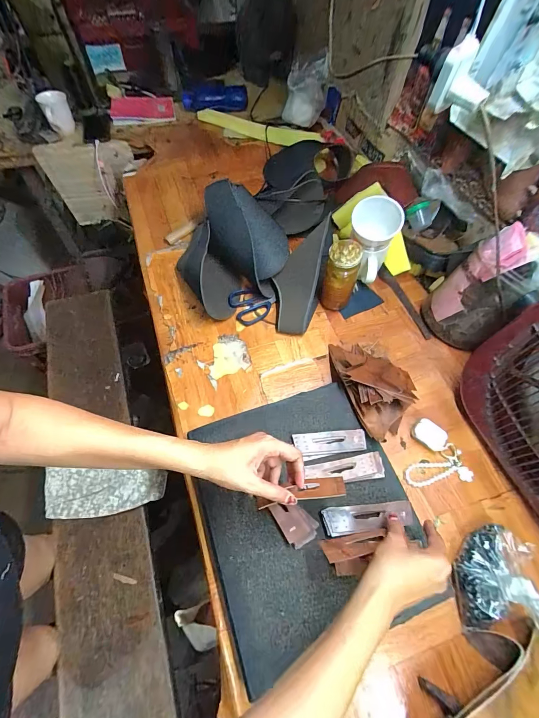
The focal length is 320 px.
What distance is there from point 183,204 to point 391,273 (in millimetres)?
571

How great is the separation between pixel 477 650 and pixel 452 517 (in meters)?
0.157

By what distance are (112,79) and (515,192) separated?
1421mm

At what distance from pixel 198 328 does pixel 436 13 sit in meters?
0.828

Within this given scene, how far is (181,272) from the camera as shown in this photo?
708 mm

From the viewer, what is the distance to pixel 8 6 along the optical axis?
990 millimetres

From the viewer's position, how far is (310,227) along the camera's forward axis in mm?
727

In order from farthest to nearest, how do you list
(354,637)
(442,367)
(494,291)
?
(442,367), (494,291), (354,637)

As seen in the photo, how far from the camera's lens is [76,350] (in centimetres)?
93.9

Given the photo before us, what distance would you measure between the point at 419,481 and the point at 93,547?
2.232 feet

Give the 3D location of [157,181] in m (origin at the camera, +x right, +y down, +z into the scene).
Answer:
(-0.310, -0.490, 0.873)

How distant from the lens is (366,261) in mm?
647

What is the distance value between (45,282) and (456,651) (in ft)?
5.189

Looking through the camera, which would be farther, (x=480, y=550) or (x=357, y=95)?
(x=357, y=95)

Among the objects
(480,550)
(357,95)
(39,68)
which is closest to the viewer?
(480,550)

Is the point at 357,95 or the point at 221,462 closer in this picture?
the point at 221,462

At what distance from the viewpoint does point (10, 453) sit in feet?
1.081

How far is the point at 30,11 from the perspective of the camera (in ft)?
3.222

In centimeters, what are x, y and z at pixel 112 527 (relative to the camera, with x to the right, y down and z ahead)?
(-35.1, 37.8, 70.8)

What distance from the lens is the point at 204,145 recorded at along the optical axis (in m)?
0.939

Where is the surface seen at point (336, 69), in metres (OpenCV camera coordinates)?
(0.196, -0.848, 0.930)

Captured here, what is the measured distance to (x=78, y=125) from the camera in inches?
40.19
